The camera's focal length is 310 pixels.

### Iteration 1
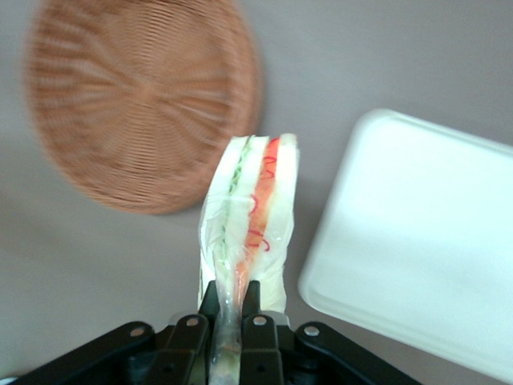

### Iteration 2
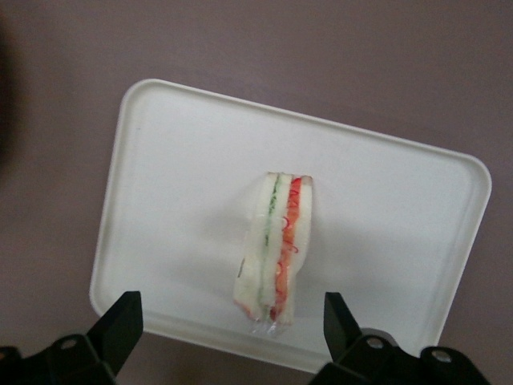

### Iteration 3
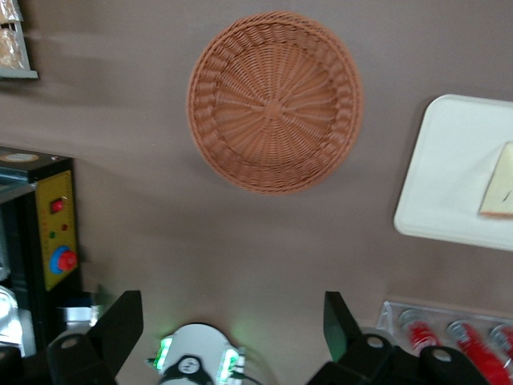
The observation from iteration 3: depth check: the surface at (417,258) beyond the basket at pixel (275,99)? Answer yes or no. yes
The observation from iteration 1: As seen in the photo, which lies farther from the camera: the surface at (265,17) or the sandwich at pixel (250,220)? the surface at (265,17)
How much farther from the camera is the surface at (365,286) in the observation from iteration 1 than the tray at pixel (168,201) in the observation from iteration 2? 76 mm
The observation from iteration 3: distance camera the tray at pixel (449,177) 578 mm
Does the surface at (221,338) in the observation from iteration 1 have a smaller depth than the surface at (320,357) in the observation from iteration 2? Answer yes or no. yes
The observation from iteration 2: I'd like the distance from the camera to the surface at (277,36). 304 mm
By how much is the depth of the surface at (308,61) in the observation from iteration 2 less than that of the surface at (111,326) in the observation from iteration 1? 178 mm
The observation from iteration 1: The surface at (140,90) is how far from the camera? 397 mm
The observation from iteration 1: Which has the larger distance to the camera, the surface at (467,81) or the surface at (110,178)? the surface at (110,178)
